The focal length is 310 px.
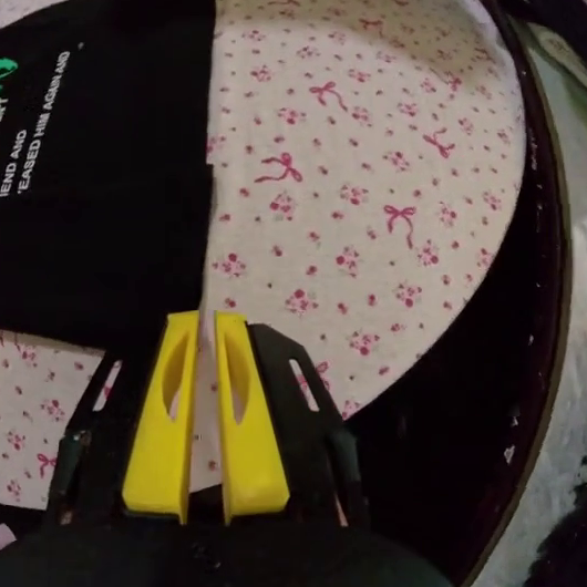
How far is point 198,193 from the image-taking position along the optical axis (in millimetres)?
212

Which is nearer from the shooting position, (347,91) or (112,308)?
(112,308)

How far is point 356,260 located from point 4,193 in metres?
0.31

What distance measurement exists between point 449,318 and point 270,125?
0.657ft

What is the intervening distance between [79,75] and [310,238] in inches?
10.84

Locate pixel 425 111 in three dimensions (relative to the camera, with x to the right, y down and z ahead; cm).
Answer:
(13.1, -16.5, 25.7)

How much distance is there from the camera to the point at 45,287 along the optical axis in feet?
0.60

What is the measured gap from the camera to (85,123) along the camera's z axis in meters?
0.21

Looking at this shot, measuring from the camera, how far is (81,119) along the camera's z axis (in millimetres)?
207

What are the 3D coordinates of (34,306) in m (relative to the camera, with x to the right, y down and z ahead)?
(-0.195, 0.007, 0.179)

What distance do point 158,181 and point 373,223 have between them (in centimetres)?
16.3

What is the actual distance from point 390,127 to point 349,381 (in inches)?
8.14

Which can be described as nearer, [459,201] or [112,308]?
[112,308]

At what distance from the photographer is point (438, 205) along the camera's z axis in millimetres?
242

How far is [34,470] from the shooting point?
0.534 feet

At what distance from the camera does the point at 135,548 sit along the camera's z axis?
0.04 meters

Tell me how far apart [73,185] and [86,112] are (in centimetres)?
7.8

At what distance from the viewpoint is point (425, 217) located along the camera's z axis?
9.38 inches

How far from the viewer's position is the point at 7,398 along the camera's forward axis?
0.547 ft

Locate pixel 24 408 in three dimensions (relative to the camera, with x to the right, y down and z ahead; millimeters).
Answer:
(-207, 91, 169)
